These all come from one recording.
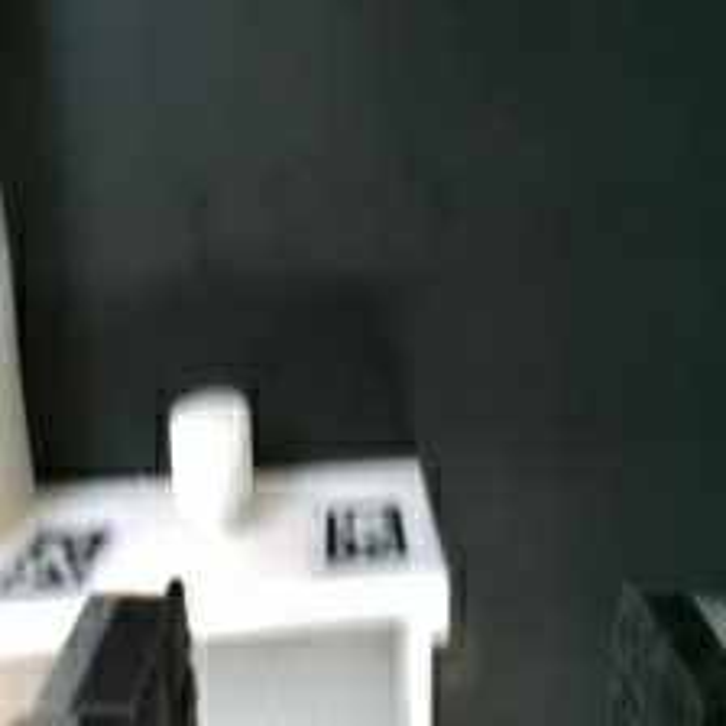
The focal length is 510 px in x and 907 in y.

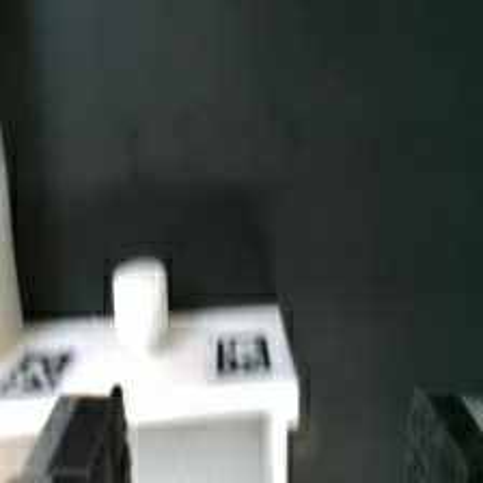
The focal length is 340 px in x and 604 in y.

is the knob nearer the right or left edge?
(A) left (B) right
(A) left
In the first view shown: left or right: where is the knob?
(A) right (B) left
(B) left
